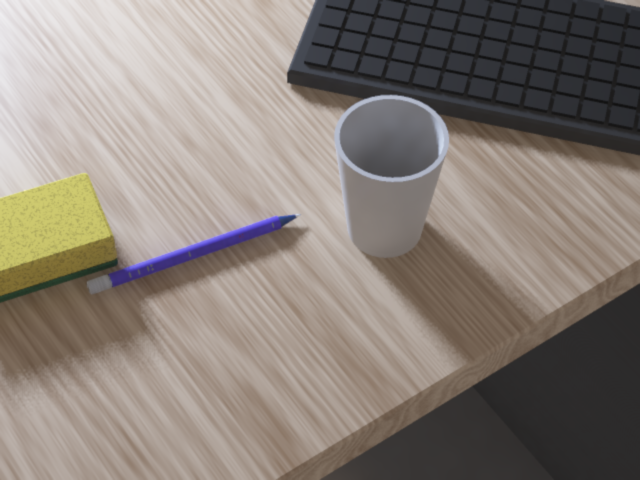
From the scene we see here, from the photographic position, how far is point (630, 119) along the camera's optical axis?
954 mm

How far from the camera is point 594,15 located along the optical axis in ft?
3.32

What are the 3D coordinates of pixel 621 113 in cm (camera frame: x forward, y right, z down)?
(95.7, 20.0, -8.4)

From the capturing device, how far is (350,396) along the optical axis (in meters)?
0.84

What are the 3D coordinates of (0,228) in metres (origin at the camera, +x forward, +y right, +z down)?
(0.878, -0.195, -0.007)

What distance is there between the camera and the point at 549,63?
984mm

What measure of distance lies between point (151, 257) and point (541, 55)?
30.5cm

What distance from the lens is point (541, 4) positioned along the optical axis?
1.02m

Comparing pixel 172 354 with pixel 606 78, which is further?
pixel 606 78

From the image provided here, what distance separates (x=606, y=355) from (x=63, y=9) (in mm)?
740

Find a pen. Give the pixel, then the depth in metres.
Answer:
(188, 253), 0.894 metres

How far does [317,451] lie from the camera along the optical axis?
821 mm

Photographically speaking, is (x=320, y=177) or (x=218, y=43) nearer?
(x=320, y=177)

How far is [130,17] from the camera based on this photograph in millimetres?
1031

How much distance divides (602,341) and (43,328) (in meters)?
0.79

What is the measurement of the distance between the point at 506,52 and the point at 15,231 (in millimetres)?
358

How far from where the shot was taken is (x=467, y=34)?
1003 mm

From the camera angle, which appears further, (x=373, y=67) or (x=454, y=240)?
(x=373, y=67)
